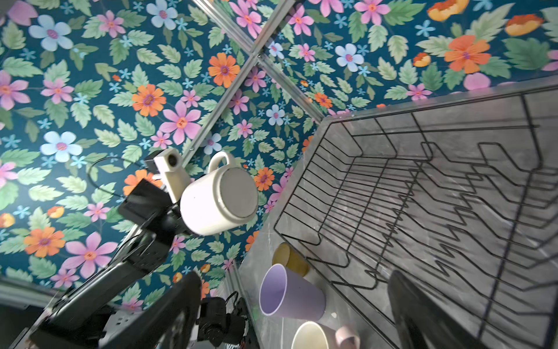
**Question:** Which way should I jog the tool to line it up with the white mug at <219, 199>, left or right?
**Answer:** Hmm, left.

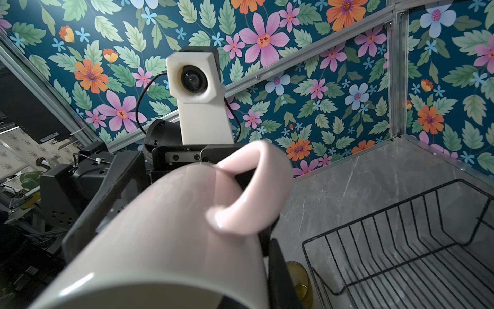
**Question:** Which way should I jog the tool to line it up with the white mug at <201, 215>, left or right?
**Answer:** Hmm, left.

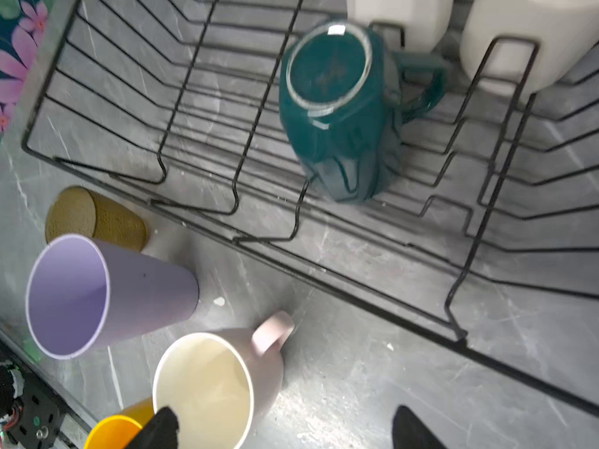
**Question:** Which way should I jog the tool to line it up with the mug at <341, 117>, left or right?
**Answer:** Hmm, right.

